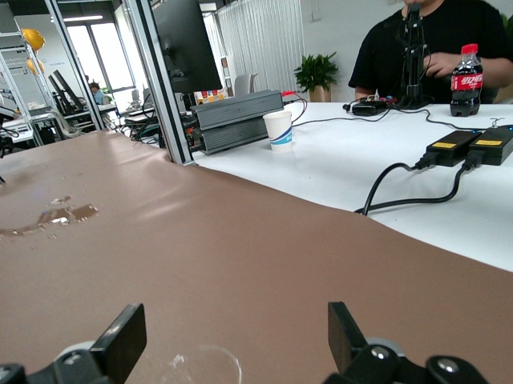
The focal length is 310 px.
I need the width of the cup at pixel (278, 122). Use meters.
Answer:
0.056 m
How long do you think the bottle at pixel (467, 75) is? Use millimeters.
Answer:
159 mm
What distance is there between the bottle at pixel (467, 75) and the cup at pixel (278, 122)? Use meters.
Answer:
0.444 m
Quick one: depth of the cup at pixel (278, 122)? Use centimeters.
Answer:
71.0 cm
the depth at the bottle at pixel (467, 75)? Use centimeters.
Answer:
70.0 cm
